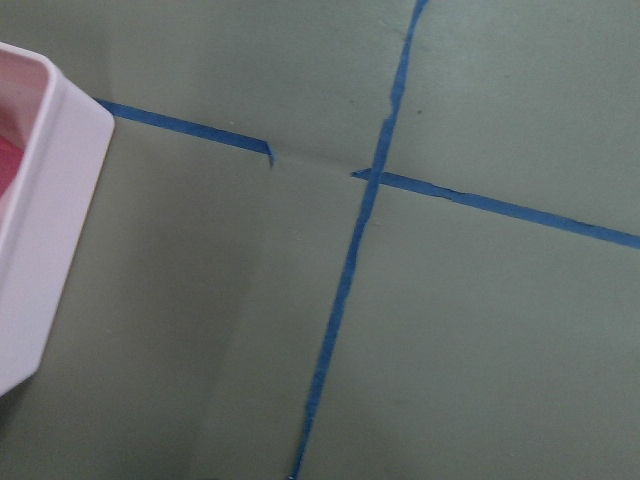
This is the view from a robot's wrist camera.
If you stretched a string from pixel (16, 305) straight to pixel (75, 229), how long would it be?
A) 11.0 centimeters
B) 7.5 centimeters
C) 5.1 centimeters
D) 16.3 centimeters
=> B
In this picture, how far from the camera is pixel (130, 233)?
A) 37.4 centimeters
B) 59.4 centimeters
=> A
Length of the straight line joining pixel (433, 227) and pixel (215, 369)?
A) 37.3 centimeters
B) 21.0 centimeters
=> B
camera to pixel (16, 305) distance pls
A) 17.8 centimeters
B) 31.2 centimeters
C) 54.7 centimeters
=> B
What is the direct line distance between pixel (66, 448) and pixel (130, 233)?
A) 31.9 centimeters
B) 18.5 centimeters
C) 10.8 centimeters
D) 55.0 centimeters
=> B
What's the depth of pixel (215, 369) in this frame?
A) 23.9 centimeters
B) 37.5 centimeters
=> B
